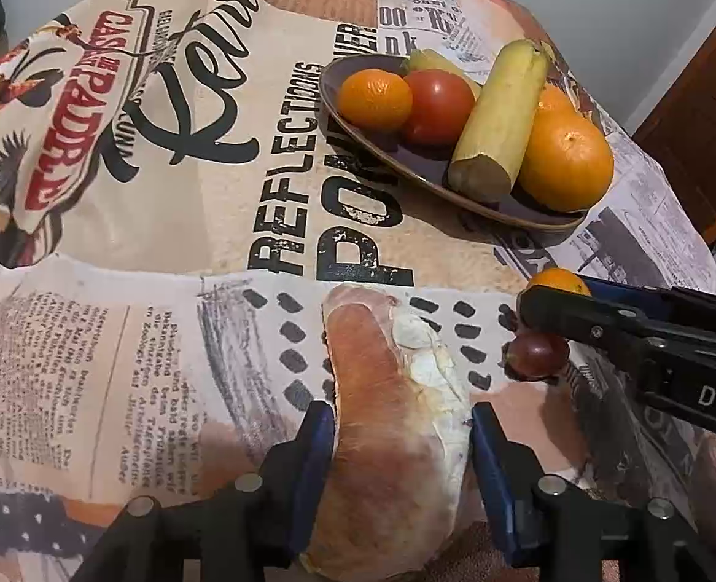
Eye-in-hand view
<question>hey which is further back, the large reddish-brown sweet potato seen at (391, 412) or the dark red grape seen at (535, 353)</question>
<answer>the dark red grape</answer>
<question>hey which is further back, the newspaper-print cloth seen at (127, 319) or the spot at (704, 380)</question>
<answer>the newspaper-print cloth seen at (127, 319)</answer>
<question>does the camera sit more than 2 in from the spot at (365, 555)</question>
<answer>yes</answer>
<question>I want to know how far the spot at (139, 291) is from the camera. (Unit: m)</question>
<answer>0.132 m</answer>
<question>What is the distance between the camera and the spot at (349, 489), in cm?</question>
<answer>9.8 cm</answer>
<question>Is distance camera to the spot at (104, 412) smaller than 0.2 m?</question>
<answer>yes</answer>
